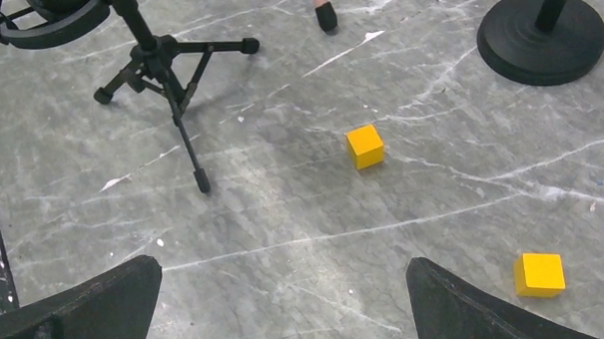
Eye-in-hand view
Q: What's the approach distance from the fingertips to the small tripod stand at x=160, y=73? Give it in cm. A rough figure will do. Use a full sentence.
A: Ignoring sideways offset, the small tripod stand at x=160, y=73 is ahead of the fingertips along the gripper's pointing direction by 25cm.
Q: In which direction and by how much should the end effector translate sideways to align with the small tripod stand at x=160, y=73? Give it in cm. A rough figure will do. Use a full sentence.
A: For the fingers to line up with the small tripod stand at x=160, y=73, the hand should shift 11cm left.
